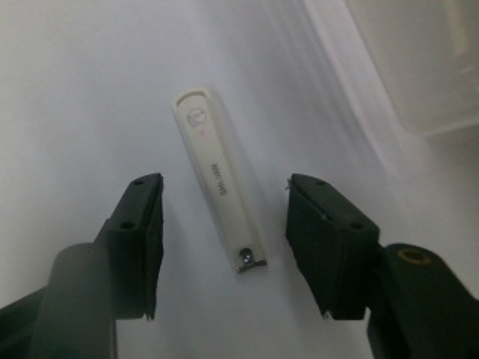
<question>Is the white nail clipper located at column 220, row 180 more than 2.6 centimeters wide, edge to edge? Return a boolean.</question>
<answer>false</answer>
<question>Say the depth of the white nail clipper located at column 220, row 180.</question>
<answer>12.7 centimeters</answer>
